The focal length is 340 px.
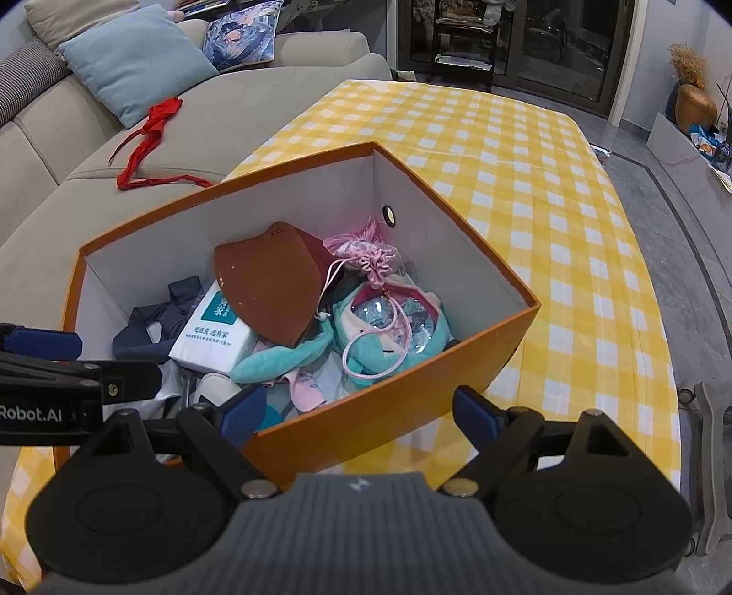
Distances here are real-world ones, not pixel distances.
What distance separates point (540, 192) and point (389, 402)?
0.424m

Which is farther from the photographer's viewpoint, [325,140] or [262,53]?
[262,53]

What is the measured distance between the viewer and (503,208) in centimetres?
40.9

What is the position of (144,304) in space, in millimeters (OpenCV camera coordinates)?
(-224, -5, 303)

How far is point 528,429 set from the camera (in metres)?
0.080

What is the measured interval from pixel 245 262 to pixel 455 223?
17.7 centimetres

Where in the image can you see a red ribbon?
(150,133)

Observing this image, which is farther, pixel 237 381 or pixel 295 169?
pixel 295 169

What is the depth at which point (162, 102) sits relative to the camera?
2.391ft

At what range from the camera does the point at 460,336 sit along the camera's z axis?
27.6cm

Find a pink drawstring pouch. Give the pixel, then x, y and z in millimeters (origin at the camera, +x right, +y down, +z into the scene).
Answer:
[371,257], at (8, -44, 286)

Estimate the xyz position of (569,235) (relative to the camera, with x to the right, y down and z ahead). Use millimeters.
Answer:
(270, -96, 379)

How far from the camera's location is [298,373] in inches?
9.44

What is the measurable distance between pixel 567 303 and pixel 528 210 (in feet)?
0.511

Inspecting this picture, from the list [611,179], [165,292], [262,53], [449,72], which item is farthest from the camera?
[449,72]

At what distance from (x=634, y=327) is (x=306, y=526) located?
40.0 cm

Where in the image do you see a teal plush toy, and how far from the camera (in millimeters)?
(388, 338), 265 millimeters

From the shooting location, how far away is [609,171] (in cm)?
127.8

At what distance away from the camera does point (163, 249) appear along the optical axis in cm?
27.1

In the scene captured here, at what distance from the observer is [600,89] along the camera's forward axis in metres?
1.673
